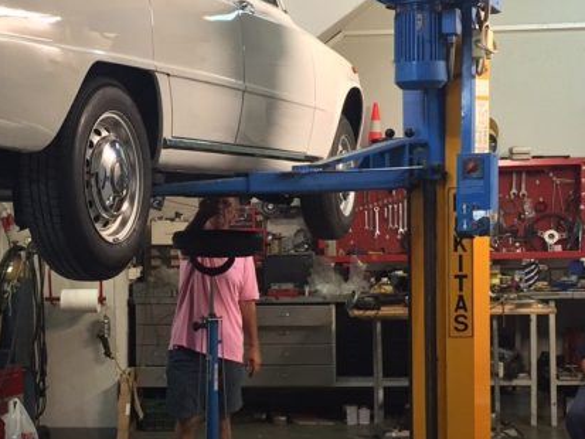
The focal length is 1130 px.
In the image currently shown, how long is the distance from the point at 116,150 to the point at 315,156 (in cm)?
179

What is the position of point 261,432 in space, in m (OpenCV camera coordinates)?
(-0.23, 1.59, 8.35)

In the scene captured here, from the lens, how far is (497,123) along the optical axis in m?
9.60

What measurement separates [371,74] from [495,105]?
1.08 metres

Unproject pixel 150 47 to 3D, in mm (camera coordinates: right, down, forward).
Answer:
(-421, -509, 3341)

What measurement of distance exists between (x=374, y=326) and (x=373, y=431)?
826mm

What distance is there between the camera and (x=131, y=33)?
10.6ft

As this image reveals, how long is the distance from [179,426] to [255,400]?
2.88 metres

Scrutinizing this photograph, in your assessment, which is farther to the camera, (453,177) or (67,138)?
(453,177)

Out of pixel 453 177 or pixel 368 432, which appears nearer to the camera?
pixel 453 177

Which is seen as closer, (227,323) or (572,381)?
(227,323)

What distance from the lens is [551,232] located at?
9.13 meters

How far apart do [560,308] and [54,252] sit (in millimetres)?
7017

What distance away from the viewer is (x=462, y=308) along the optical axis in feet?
14.3

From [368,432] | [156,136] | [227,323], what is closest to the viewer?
[156,136]

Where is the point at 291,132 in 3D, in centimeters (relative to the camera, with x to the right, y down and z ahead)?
(-1, -34, 453)

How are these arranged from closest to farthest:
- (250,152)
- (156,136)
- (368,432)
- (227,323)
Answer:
(156,136) < (250,152) < (227,323) < (368,432)

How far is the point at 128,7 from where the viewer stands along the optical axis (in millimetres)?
3226

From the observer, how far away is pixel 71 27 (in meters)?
2.91

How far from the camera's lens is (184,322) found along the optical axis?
5818 millimetres

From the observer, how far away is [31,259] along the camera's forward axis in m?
7.85

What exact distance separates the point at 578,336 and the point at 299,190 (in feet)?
18.4

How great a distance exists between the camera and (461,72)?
170 inches
